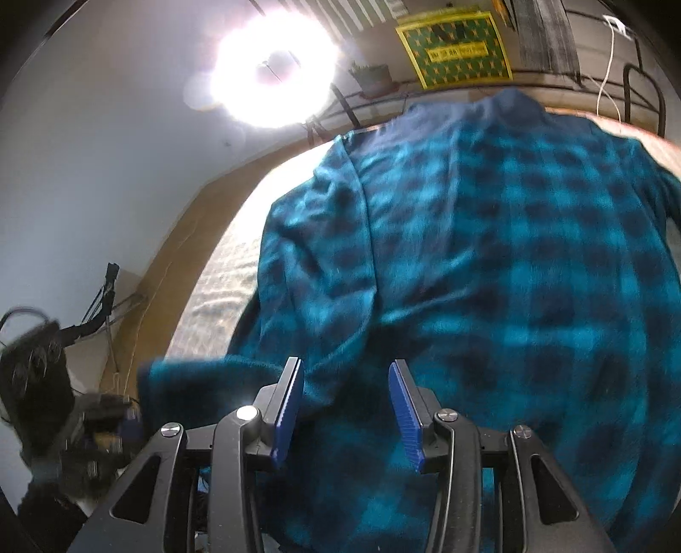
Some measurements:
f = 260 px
The range from the camera to the shirt seen at x=490, y=264 is 19 centimeters.
The photo places the surface at x=440, y=386 at a depth of 17 centimeters.
From the viewpoint of this photo, the surface at x=450, y=434 is 7 centimeters away.
In camera coordinates, the surface at x=247, y=483 has a depth of 5 centimeters.
Out of the surface at x=321, y=99 and the surface at x=320, y=312, closest to the camera is the surface at x=320, y=312.
The camera sees the surface at x=479, y=260 at a depth of 20 centimeters.
